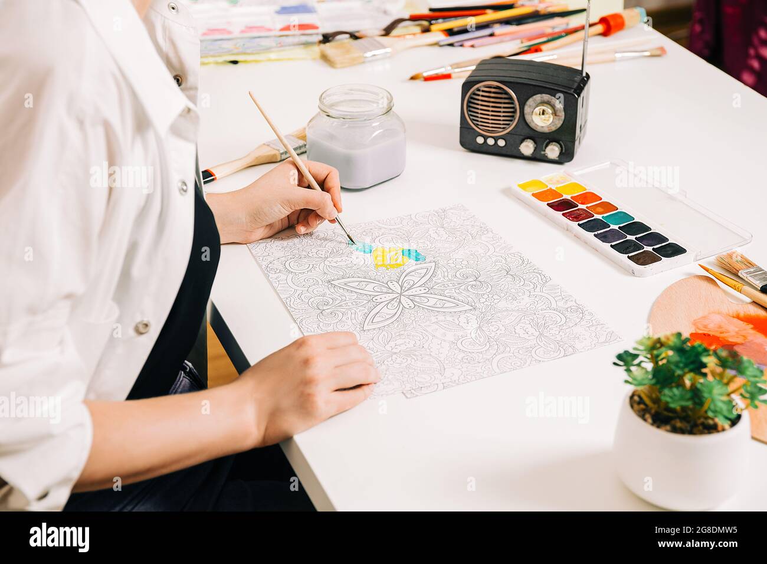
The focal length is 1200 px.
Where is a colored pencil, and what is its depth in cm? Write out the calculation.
Position in the image: (480, 18)
Edges: (429, 29), (537, 10)
Span in the image = √((537 − 429)² + (29 − 10)²) = 110 px
Actual span ≈ 14.3 cm
Distance from the camera = focal length × actual span ÷ span in the image = 1200 × 14.3 ÷ 110 = 156.0 cm
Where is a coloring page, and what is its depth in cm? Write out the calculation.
Position in the image: (429, 298)
Edges: (252, 252), (616, 337)
Span in the image = √((616 − 252)² + (337 − 252)²) = 374 px
Actual span ≈ 32.6 cm
Distance from the camera = focal length × actual span ÷ span in the image = 1200 × 32.6 ÷ 374 = 104.6 cm
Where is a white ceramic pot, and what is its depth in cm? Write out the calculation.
Position in the image: (679, 462)
Edges: (613, 453), (737, 471)
Span in the image = √((737 − 613)² + (471 − 453)²) = 125 px
Actual span ≈ 8.8 cm
Distance from the camera = focal length × actual span ÷ span in the image = 1200 × 8.8 ÷ 125 = 84.5 cm
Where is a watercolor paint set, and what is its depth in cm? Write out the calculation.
Position in the image: (632, 216)
Edges: (517, 184), (747, 242)
Span in the image = √((747 − 517)² + (242 − 184)²) = 237 px
Actual span ≈ 22.4 cm
Distance from the camera = focal length × actual span ÷ span in the image = 1200 × 22.4 ÷ 237 = 113.4 cm
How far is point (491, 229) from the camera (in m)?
1.133
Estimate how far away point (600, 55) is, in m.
1.471
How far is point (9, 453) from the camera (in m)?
0.851
